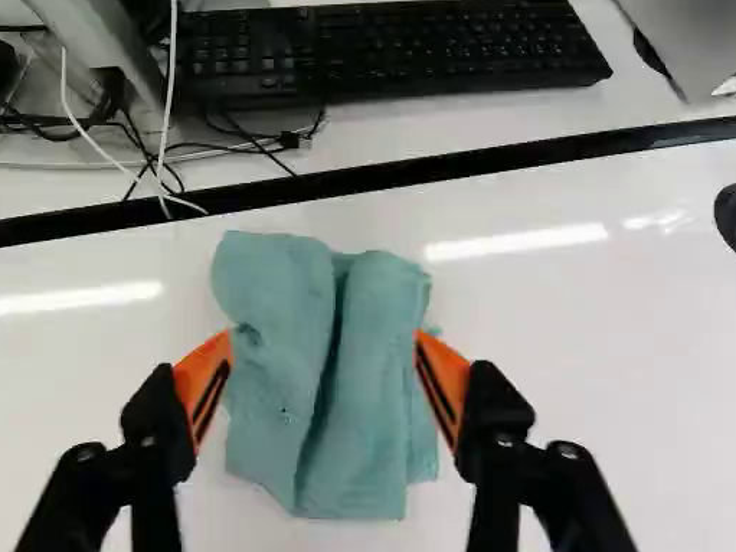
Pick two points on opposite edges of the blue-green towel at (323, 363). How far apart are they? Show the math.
Actual span ≈ 20.4 cm
Opposite edges: (318, 242), (331, 517)
Span in pixels = sqrt((331 - 318)^2 + (517 - 242)^2) = 275 px
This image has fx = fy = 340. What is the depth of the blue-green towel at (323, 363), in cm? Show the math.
Depth = focal length * actual span / span in pixels = 340 * 20.4 / 275 = 25.2 cm
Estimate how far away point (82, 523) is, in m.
0.100
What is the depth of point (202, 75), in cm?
33.0
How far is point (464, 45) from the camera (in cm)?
34.4
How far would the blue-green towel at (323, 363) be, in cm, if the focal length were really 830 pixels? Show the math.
Depth = focal length * actual span / span in pixels = 830 * 20.4 / 275 = 61.6 cm
